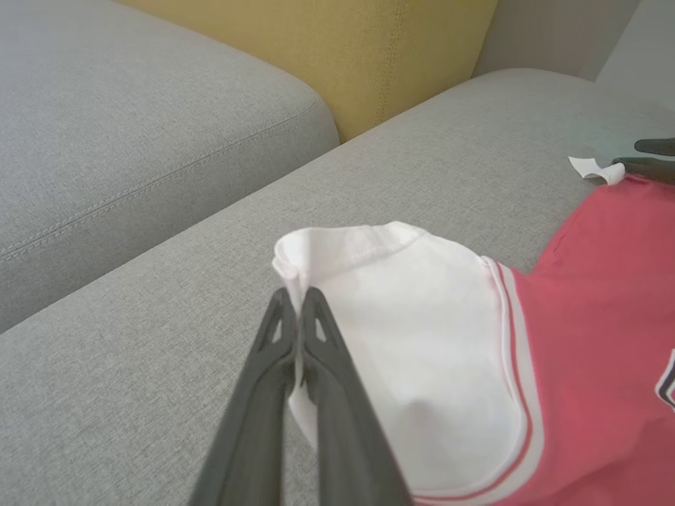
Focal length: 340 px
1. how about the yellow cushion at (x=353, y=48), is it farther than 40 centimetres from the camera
yes
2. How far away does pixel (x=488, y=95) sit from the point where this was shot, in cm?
46.6 centimetres
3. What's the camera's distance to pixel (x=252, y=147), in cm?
43.0 centimetres
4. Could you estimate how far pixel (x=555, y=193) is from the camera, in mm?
303 millimetres
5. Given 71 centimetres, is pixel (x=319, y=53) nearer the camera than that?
yes
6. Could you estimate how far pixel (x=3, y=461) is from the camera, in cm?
13.7 centimetres
